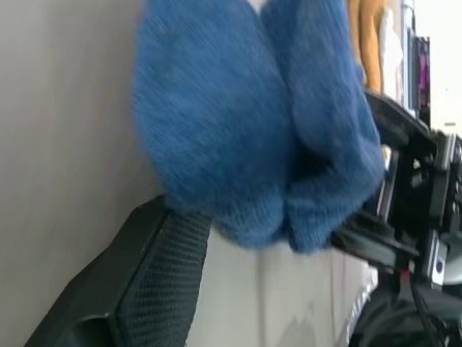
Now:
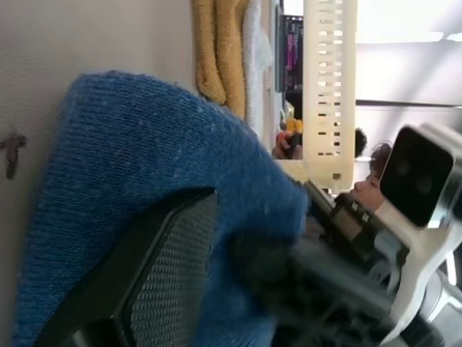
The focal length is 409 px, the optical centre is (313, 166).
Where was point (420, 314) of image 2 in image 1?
out of view
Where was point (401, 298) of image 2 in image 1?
out of view
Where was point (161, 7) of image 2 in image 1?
hidden
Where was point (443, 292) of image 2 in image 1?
out of view
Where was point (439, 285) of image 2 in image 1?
out of view
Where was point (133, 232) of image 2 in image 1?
on the gripper
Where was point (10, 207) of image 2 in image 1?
on the gripper
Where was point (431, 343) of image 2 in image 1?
out of view
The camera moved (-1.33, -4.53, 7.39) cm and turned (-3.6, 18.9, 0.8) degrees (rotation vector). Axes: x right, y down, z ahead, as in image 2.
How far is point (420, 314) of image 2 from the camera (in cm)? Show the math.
In image 1: out of view, so can't triangulate
Depth by eye ≈ 21.3 cm
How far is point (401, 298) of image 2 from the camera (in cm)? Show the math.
In image 1: out of view, so can't triangulate
Depth by eye ≈ 19.4 cm
